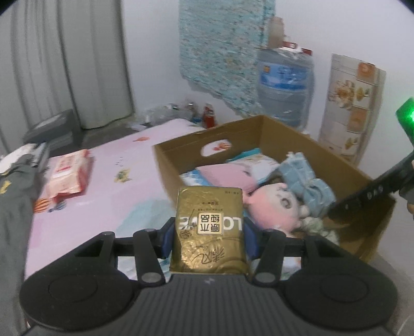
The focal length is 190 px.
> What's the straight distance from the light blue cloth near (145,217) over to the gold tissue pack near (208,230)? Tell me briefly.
It comes to 133 mm.
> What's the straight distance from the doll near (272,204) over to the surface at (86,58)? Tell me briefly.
It comes to 2336 mm.
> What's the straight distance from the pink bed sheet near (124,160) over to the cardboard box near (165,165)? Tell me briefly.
It comes to 288 mm.
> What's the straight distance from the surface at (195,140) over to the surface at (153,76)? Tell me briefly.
It comes to 1832 mm.
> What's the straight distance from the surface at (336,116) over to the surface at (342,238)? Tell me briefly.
It comes to 503 mm.
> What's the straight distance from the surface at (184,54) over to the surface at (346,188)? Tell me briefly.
It comes to 1931 mm.
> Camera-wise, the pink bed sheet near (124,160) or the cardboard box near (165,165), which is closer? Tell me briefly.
The closer one is the cardboard box.
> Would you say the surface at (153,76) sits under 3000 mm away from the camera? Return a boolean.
true
